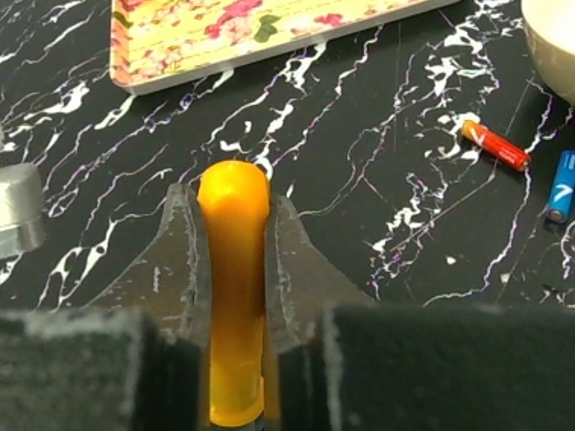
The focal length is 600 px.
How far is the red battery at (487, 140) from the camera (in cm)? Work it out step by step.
True span ≈ 4.3 cm
Edges: (463, 125), (527, 165)
Apparent span = sqrt((527 - 463)^2 + (165 - 125)^2) = 75 px
Distance from the camera = focal length * true span / apparent span = 600 * 4.3 / 75 = 34.4 cm
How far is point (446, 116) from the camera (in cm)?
37.4
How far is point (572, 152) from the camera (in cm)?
32.0
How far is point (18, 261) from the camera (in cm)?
37.2
